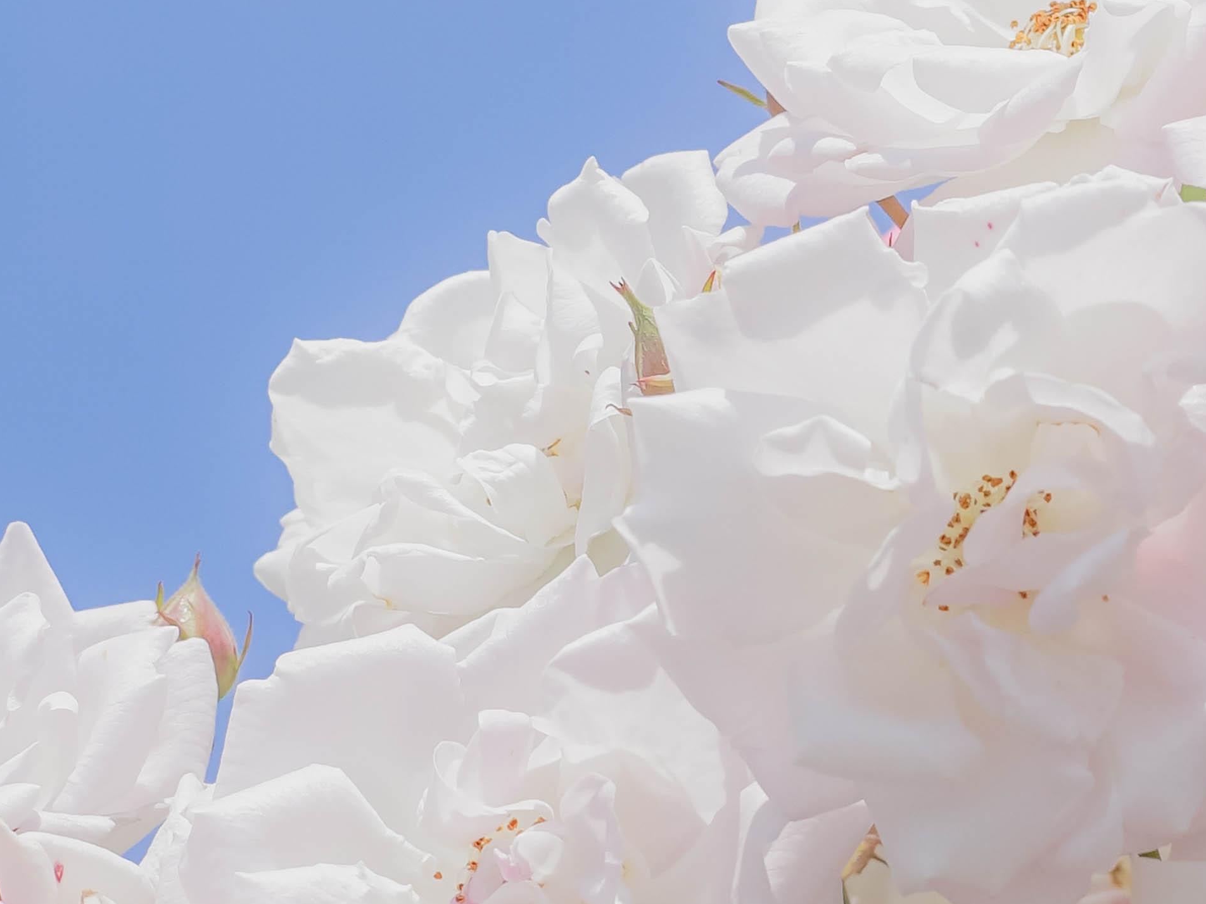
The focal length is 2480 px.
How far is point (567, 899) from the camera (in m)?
0.166
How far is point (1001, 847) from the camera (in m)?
0.150
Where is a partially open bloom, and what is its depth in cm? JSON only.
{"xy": [989, 537], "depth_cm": 15.0}
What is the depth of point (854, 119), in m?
0.190
